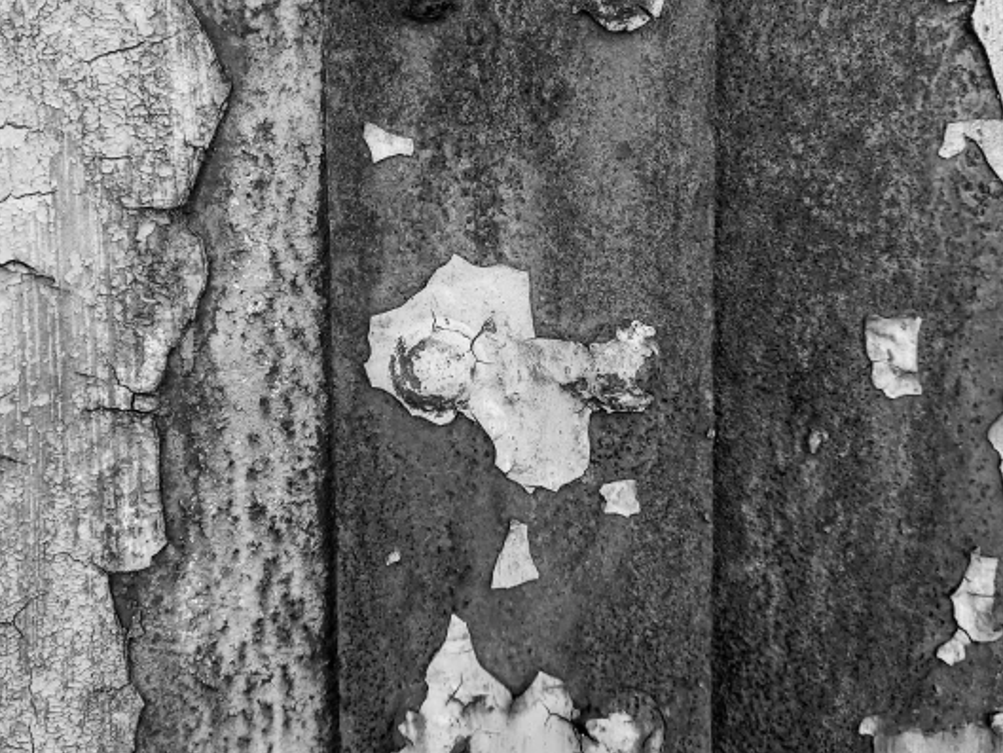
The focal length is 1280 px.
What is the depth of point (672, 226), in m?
0.405
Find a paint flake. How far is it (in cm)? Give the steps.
Pixel: (505, 370)
Edge pixels: (372, 317), (645, 408)
Apparent size = √((645 - 372)² + (408 - 317)²) = 288 px
Actual size ≈ 9.0 cm
Depth = focal length · actual size / apparent size = 1280 · 9.0 / 288 = 40.0 cm
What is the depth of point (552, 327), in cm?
40.3
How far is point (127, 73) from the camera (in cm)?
38.9
